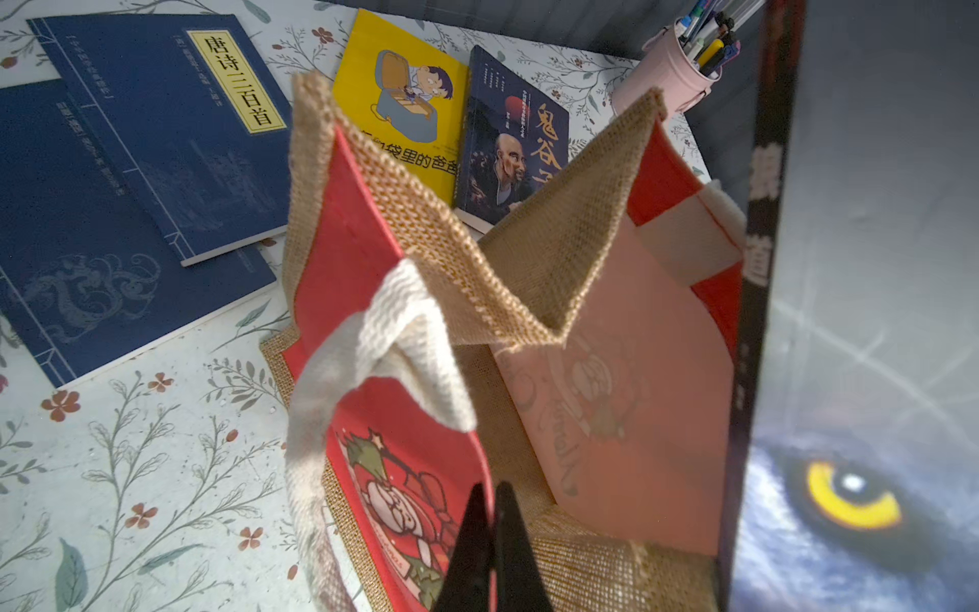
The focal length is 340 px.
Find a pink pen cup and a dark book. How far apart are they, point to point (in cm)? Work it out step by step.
Pink pen cup: at (664, 71), depth ≈ 46.4 cm
Dark book: at (175, 90), depth ≈ 26.1 cm
Difference across the image ≈ 49.8 cm
Depth difference = 46.4 − 26.1 = 20.3 cm
Straight-line distance = √(difference across the image² + depth difference²) = √(49.8² + 20.3²) = 53.8 cm
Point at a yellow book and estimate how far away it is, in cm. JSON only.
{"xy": [399, 87], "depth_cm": 35.4}
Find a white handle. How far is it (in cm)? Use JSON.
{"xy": [389, 340], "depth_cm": 7.4}
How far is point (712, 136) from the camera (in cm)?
63.0
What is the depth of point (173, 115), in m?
0.255
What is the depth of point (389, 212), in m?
0.075
